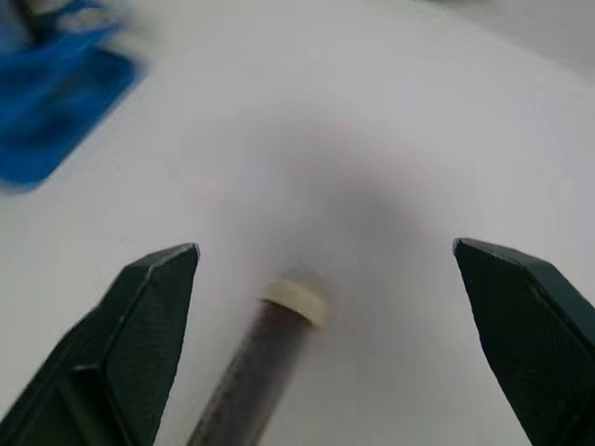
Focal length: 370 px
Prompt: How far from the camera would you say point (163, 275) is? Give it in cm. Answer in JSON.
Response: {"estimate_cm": 7.7}

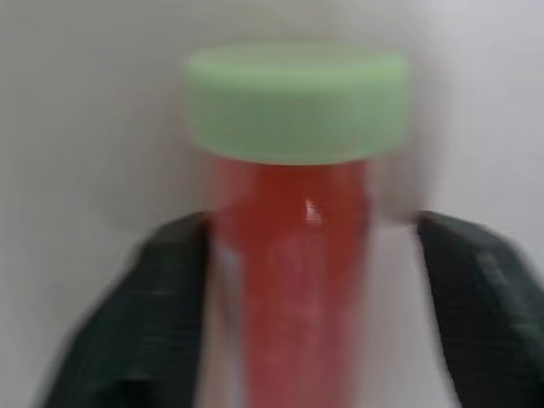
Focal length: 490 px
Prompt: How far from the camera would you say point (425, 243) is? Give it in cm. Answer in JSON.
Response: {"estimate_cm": 9.7}

